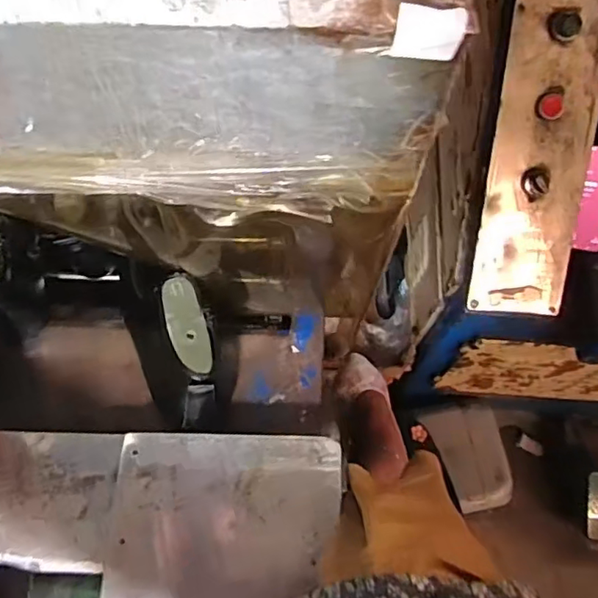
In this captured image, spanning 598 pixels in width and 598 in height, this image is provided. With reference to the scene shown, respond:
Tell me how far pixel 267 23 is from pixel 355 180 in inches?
5.59

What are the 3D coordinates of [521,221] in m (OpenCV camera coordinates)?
(0.292, -0.101, 0.763)

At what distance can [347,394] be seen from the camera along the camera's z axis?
89.8cm

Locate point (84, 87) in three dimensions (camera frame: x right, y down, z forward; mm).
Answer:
(-110, -109, 303)

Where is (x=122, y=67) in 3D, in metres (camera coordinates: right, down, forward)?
(-0.086, -0.113, 0.288)

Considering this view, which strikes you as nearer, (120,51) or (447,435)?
(120,51)

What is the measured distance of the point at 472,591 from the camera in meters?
0.45

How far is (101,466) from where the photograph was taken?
0.58 meters

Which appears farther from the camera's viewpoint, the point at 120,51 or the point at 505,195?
the point at 505,195

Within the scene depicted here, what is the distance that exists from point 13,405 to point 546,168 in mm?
709

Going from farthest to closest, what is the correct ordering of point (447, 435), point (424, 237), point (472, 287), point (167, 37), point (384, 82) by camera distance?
point (447, 435) > point (424, 237) > point (472, 287) > point (384, 82) > point (167, 37)

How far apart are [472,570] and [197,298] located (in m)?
0.36

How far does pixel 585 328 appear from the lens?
2.745 ft

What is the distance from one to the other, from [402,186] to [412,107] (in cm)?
8.2

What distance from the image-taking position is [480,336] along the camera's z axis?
34.33 inches

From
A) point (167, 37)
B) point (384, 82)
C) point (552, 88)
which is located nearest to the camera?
point (167, 37)

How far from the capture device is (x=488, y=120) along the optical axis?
29.22 inches

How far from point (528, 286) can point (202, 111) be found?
59.6cm

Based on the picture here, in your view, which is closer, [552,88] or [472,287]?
[552,88]

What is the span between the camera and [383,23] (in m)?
0.25

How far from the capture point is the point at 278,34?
259 mm

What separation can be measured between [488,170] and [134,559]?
0.60 meters

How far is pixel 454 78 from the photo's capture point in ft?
2.88
